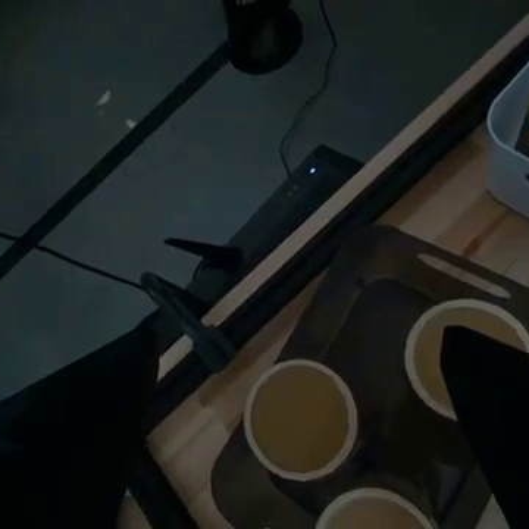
Measured only along the gripper's pointing direction, how far away from the fingertips is the tan-lidded jars seen at (300, 419)? Answer in a sentence.
=> The along-axis distance from the fingertips to the tan-lidded jars seen at (300, 419) works out to 102 millimeters.
What's the image-vertical offset of the tan-lidded jars seen at (300, 419) from the gripper's line in the wrist camera? Answer in a sentence.
=> In the gripper's frame, the tan-lidded jars seen at (300, 419) sits relative to its pointing line, up or down, at 97 millimeters down.
